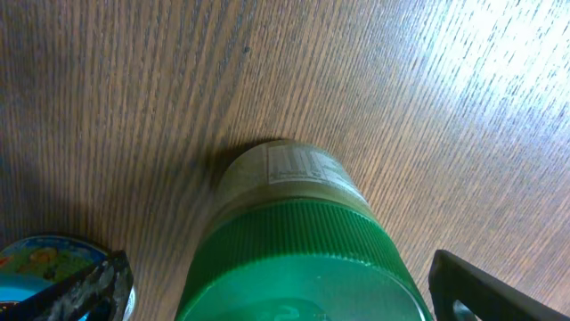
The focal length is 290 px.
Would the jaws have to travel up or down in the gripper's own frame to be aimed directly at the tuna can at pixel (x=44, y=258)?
You'd move down.
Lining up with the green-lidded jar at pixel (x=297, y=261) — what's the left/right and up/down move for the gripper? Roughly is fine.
Jog 0 centimetres right and 3 centimetres up.
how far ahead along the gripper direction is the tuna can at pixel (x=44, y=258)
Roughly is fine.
Approx. 3 centimetres.
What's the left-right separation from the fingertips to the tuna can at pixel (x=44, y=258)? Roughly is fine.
Something like 11 centimetres left.
